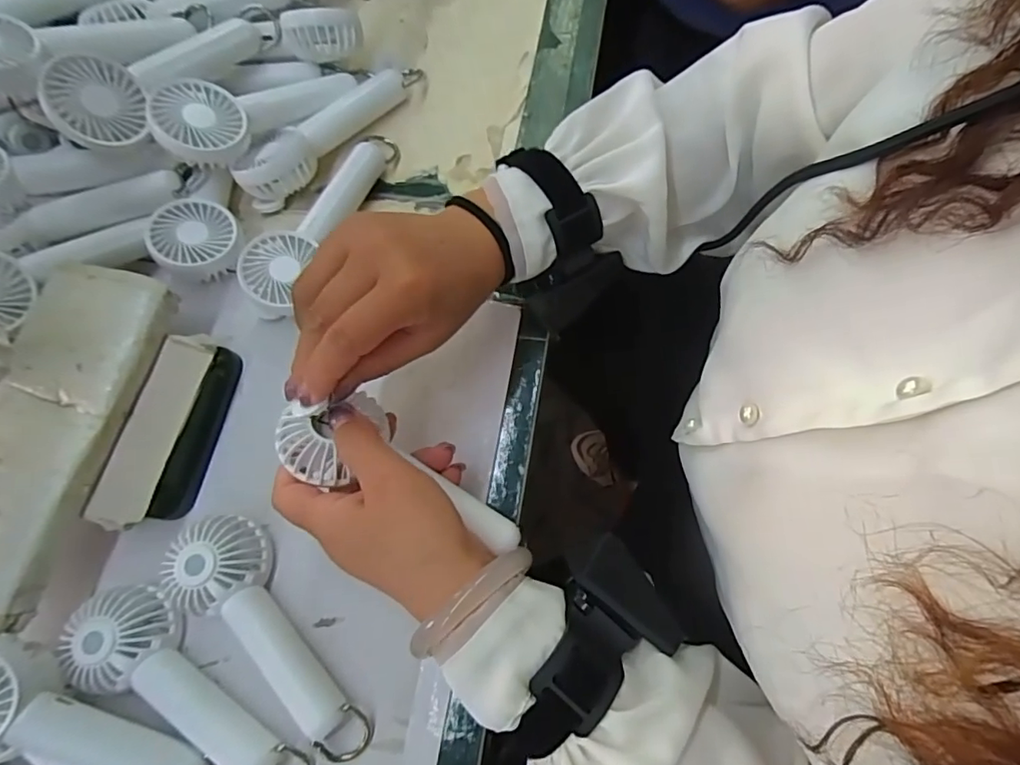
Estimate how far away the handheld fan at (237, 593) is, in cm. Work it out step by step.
Endpoints: (179, 533), (372, 733)
True size: about 16.3 cm
Size in the image = sqrt((372 - 179)^2 + (733 - 533)^2) = 278 px
Focal length: about 540 px
Depth = focal length * true size / size in the image = 540 * 16.3 / 278 = 31.7 cm
